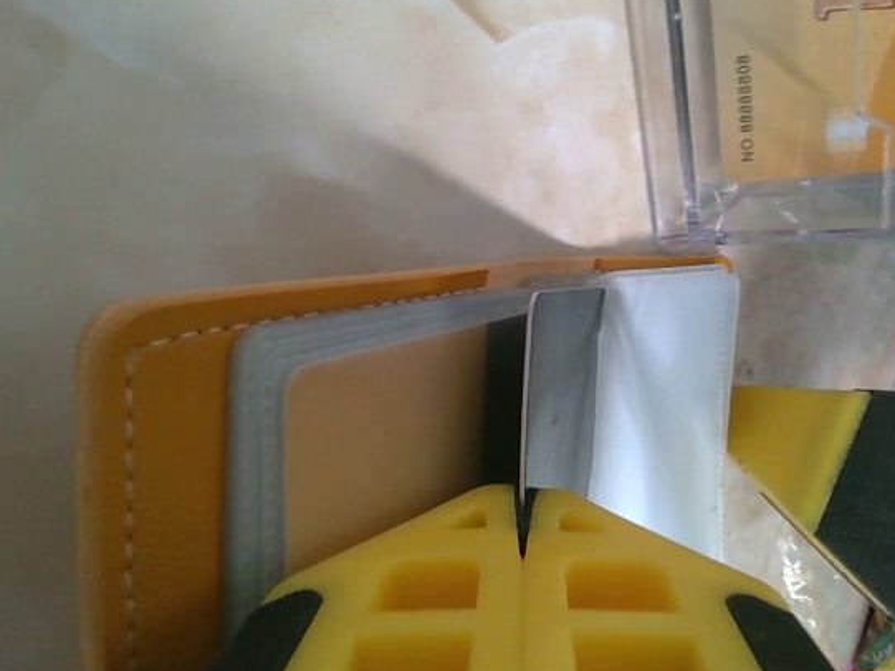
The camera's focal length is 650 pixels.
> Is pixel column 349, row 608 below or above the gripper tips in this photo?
below
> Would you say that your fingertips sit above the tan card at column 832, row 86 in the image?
no
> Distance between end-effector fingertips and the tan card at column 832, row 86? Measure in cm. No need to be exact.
about 12 cm
